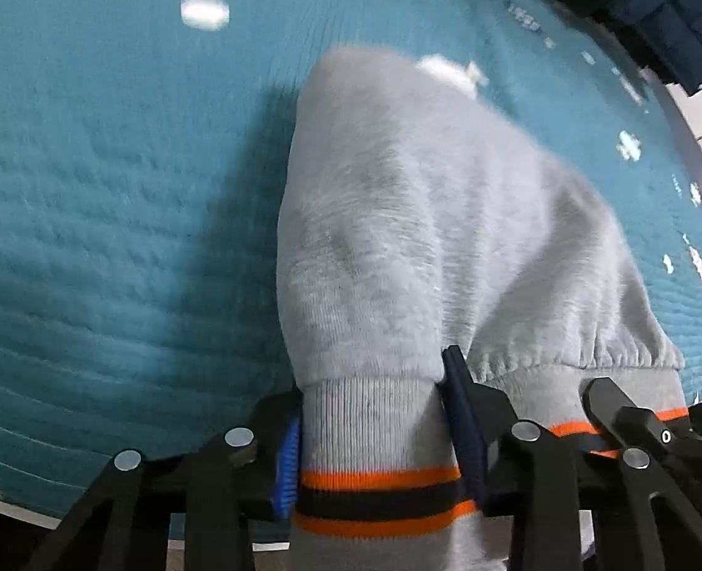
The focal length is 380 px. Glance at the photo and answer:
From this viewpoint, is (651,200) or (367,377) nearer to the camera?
(367,377)

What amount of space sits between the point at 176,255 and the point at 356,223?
11.4cm

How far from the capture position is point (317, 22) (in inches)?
11.63

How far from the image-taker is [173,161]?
200mm

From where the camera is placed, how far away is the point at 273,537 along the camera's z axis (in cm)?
15.9

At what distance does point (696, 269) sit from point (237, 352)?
882 millimetres

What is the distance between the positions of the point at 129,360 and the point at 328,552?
5.20 inches

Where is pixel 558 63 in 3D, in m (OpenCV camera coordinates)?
(0.379, -0.412, 0.547)

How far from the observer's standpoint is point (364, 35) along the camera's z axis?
31.7cm

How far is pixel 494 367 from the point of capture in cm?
13.6

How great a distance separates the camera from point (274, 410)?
0.092m

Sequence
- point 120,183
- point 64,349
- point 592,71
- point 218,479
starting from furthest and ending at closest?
point 592,71
point 120,183
point 64,349
point 218,479

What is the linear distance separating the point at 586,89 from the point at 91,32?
78.3 cm

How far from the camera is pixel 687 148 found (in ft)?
2.840

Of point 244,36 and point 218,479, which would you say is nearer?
point 218,479

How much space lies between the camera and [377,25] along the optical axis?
0.332 meters

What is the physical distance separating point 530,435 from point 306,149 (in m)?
0.134

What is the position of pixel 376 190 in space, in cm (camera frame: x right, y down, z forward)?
(0.9, -3.3, 13.0)

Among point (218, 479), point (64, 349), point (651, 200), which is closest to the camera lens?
point (218, 479)

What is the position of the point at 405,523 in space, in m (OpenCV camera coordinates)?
(0.012, 0.059, 0.081)

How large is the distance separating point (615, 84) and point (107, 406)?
3.689 feet

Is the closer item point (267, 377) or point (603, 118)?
point (267, 377)

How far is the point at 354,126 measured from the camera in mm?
152
